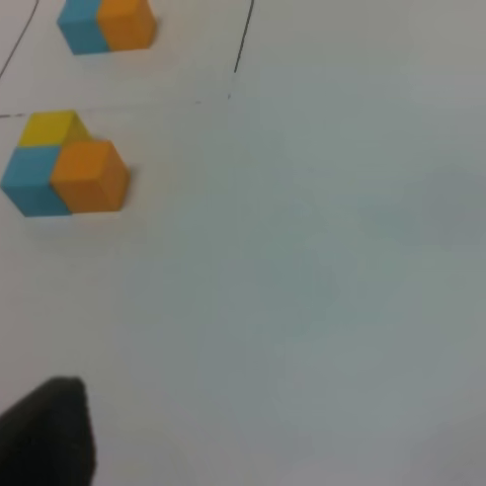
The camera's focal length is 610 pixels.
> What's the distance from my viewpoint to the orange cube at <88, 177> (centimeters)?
Approx. 44.9 cm.
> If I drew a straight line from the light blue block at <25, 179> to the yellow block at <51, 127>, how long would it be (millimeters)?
Approx. 57 mm.
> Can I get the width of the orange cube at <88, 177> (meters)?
Approx. 0.058 m.
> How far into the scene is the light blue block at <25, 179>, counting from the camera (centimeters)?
Approx. 45.8 cm.
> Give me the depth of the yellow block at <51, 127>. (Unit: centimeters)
Approx. 49.1 cm.
